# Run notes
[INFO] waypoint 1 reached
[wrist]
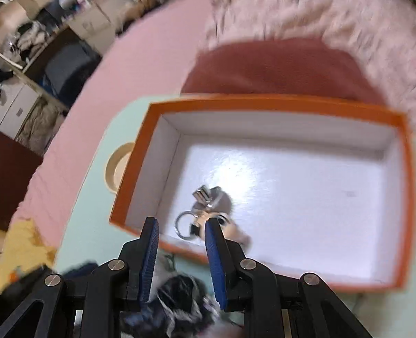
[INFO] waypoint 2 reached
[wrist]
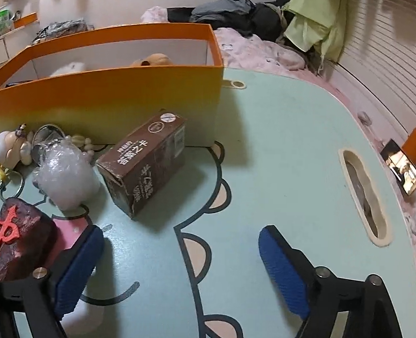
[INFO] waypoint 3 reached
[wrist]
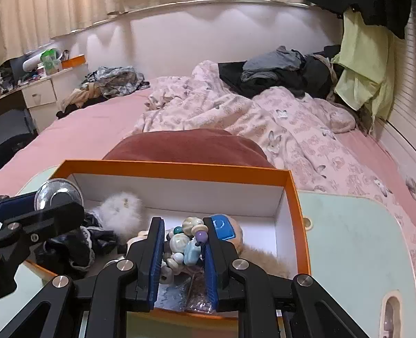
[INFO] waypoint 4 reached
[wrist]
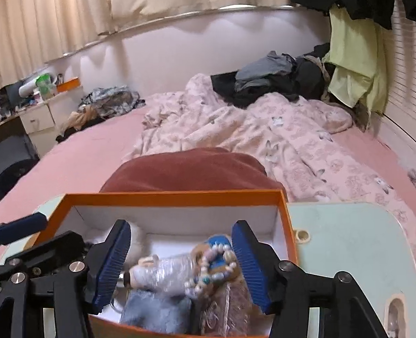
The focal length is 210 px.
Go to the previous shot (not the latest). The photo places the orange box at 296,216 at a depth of 6 inches.
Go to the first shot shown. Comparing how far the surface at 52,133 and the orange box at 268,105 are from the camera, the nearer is the orange box at 268,105.
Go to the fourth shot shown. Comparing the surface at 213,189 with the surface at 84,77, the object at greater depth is the surface at 84,77.
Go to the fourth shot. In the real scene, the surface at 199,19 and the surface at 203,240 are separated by 51 inches, point to point.
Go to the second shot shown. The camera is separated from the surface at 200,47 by 8 inches.
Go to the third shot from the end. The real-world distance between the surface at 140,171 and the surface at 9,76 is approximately 9 inches.
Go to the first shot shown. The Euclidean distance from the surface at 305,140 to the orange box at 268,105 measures 2 inches.
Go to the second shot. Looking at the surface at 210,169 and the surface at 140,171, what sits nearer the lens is the surface at 140,171.
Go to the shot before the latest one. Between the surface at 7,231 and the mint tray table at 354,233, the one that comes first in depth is the surface at 7,231.
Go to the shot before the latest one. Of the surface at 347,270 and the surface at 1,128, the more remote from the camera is the surface at 1,128.
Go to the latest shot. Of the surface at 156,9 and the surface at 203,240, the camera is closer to the surface at 203,240.
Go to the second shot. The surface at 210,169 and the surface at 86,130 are 4 inches apart.
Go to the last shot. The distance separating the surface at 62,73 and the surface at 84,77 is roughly 9 inches.
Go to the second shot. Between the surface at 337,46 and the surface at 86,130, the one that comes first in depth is the surface at 86,130.
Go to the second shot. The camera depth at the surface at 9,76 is 6 inches.
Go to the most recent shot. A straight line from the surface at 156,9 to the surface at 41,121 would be 42 inches long.
